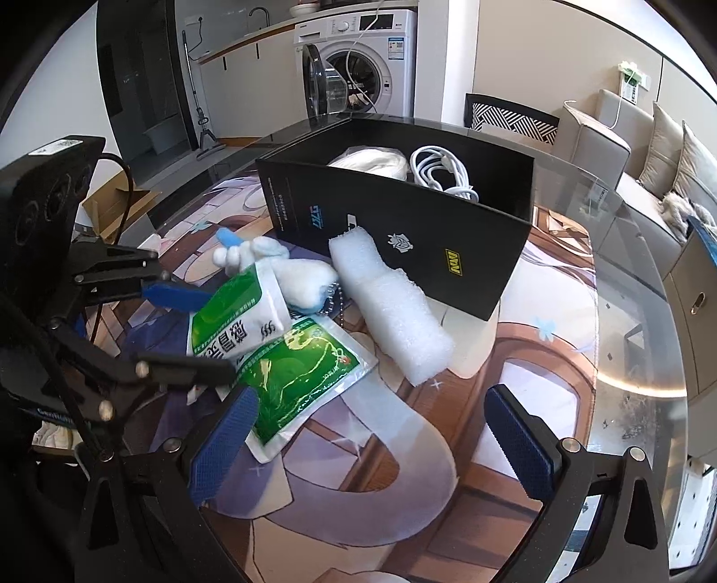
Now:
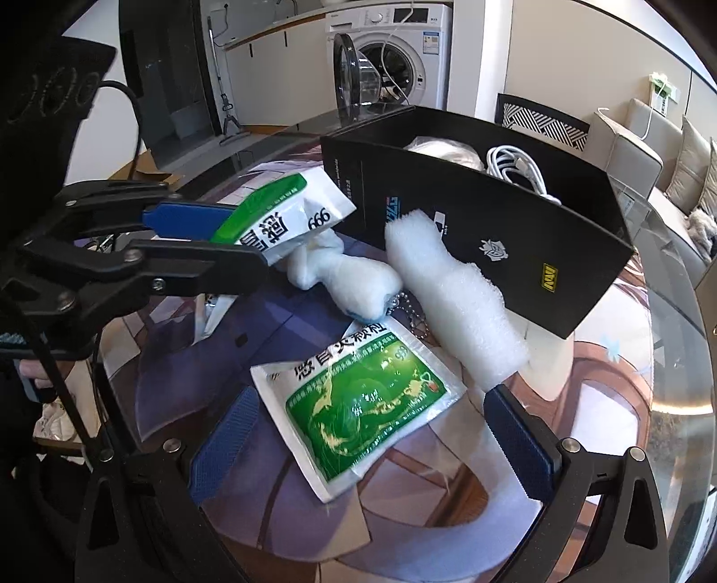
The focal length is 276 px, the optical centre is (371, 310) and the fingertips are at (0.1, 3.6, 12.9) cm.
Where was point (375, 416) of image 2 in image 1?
[295, 389]
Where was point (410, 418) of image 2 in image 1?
[324, 390]
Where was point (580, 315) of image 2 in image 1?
[496, 296]
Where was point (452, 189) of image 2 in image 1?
[366, 195]
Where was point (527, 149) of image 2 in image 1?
[453, 146]
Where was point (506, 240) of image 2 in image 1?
[411, 233]
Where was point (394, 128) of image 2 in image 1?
[329, 141]
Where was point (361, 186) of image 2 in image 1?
[290, 200]
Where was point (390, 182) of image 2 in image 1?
[313, 194]
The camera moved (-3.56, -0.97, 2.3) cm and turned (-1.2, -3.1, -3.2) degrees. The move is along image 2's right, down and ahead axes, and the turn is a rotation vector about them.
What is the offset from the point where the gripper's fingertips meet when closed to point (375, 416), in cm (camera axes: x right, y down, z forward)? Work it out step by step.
Same point in image 1: (295, 389)
Lens distortion: too large to triangulate
Depth ~ 10.8 cm
Right of the camera ~ 0.2 cm
Down from the camera ~ 4.3 cm
Offset = (right, down, depth) - fingertips = (0.2, 4.3, 10.8) - (0.1, 3.6, 12.9) = (0.1, 0.7, -2.1) cm
Between the fingers? yes
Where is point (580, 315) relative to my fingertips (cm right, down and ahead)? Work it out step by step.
Same point in image 1: (496, 296)
Lens distortion: too large to triangulate
Depth ~ 11.7 cm
Right of the camera ~ 11.3 cm
Down from the camera ~ 0.2 cm
Offset = (right, down, depth) - fingertips = (11.3, 0.2, 11.7) - (0.1, 3.6, 12.9) = (11.2, -3.4, -1.2) cm
Between the fingers? no
